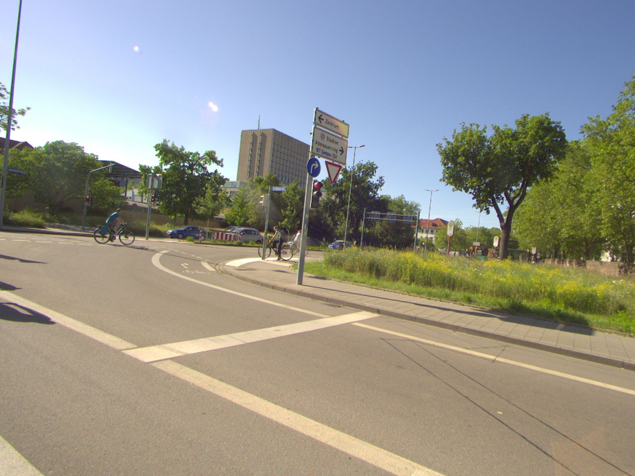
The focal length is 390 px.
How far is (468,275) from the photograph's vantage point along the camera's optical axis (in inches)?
573

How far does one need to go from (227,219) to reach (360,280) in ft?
206

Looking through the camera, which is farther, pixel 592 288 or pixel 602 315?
pixel 592 288

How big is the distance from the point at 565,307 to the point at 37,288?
12.9 m

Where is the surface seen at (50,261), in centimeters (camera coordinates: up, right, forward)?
(-66, -772, 1195)

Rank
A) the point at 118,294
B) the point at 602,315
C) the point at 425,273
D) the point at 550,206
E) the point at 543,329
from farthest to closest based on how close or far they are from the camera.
the point at 550,206
the point at 425,273
the point at 602,315
the point at 543,329
the point at 118,294

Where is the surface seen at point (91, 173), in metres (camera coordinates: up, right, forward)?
(5.58, -20.51, 37.33)

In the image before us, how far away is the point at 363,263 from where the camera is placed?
49.6ft

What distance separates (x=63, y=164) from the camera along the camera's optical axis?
4051 centimetres

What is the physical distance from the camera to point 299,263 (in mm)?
19517

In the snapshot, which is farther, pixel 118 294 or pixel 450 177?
pixel 450 177

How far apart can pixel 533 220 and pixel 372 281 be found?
46621 mm

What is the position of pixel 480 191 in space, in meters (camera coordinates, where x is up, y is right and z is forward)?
(2.88, 10.43, 24.51)

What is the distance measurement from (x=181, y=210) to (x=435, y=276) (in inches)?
1745

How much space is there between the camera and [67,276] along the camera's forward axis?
9.70 m

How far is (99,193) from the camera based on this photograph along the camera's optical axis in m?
41.4

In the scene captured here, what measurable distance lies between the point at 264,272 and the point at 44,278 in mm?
7103

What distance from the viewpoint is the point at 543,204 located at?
44.5 metres

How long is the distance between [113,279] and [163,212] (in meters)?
44.7

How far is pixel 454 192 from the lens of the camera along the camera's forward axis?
27.9 metres

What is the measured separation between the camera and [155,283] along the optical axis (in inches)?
406

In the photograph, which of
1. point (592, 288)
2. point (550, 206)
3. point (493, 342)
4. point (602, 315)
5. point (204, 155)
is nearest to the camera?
point (493, 342)

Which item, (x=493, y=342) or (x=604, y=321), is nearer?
(x=493, y=342)
